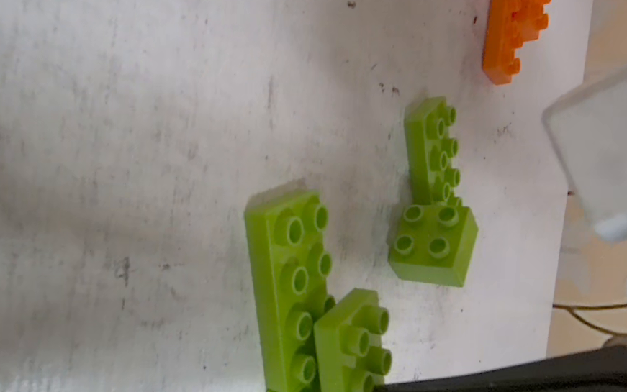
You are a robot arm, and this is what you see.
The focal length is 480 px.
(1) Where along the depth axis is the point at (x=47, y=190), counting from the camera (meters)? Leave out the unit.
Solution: 0.100
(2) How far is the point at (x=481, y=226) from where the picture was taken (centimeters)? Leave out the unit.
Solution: 37.3
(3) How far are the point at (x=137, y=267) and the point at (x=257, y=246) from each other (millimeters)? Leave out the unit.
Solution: 46
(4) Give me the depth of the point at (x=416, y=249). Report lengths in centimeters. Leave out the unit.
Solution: 24.4
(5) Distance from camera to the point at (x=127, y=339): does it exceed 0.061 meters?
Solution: Yes
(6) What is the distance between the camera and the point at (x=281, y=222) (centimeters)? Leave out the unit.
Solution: 15.6
